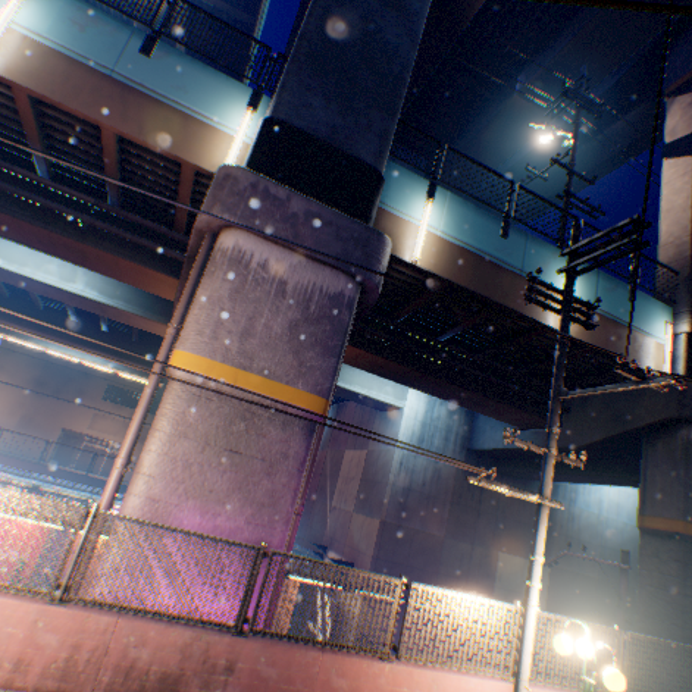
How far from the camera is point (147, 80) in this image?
1048 centimetres

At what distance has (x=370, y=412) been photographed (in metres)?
24.5

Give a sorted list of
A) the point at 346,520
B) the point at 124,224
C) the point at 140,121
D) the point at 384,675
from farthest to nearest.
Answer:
the point at 346,520
the point at 124,224
the point at 140,121
the point at 384,675

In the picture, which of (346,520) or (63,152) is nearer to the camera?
(63,152)

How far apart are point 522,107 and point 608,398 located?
1645 cm

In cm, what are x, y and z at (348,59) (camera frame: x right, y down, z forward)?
(7, -718, 1188)

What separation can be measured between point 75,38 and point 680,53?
21.9 m

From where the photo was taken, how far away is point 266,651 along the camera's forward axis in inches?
271

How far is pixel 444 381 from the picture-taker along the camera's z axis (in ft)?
52.1

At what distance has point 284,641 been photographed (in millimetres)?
7135

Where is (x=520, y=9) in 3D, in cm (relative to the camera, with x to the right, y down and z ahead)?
(793, -1526, 2156)

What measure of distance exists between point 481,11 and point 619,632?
24.8 m

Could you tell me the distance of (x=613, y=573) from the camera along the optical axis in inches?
928

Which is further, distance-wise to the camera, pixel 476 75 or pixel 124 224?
pixel 476 75

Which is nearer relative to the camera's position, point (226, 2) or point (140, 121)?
point (140, 121)

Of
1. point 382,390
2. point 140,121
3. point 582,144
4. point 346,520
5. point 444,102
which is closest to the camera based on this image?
point 140,121

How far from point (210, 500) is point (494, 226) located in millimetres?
10336

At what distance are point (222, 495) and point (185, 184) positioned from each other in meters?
7.31

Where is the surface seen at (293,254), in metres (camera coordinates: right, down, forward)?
(-1.14, -1.95, 10.12)

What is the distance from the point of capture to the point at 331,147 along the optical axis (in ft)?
36.3

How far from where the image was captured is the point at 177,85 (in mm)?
10722

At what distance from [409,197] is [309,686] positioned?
10.8m

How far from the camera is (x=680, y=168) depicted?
680 inches
